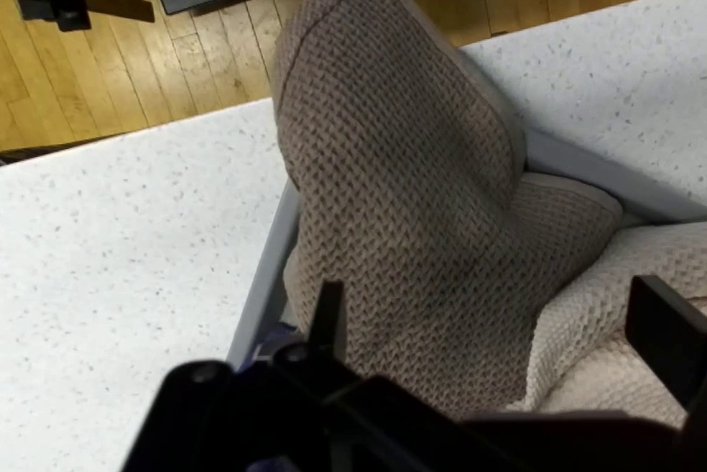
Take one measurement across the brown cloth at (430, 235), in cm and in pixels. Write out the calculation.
Actual span: about 16.5 cm
Opposite edges: (274, 81), (531, 336)
Span in the image = sqrt((531 - 274)^2 + (336 - 81)^2) = 362 px
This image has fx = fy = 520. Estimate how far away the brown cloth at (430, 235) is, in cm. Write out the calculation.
Depth = focal length * actual span / span in the image = 520 * 16.5 / 362 = 23.7 cm
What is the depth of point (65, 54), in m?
1.135
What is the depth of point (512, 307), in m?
0.234
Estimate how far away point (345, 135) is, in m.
0.212
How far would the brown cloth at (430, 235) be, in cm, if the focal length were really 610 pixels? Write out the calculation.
Depth = focal length * actual span / span in the image = 610 * 16.5 / 362 = 27.8 cm
